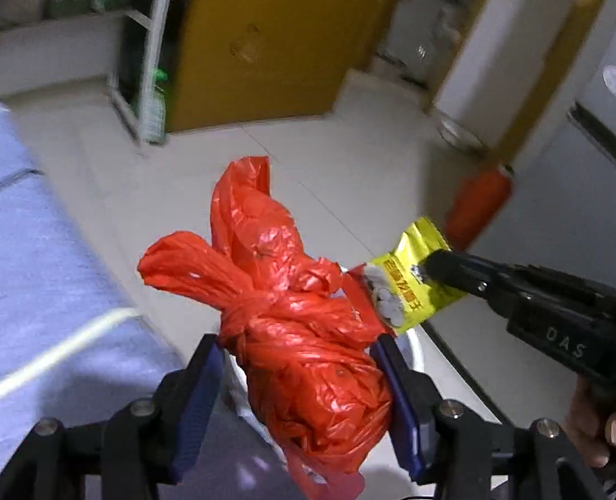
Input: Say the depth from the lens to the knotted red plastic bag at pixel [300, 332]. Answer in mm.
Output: 98 millimetres.
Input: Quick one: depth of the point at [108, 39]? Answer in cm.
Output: 91.5 centimetres.
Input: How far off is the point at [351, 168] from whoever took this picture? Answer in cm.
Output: 125.7 centimetres.
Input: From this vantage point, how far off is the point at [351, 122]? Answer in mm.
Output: 1594 millimetres.
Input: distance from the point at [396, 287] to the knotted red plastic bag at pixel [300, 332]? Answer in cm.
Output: 11.2 centimetres.
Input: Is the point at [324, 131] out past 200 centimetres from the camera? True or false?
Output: False.
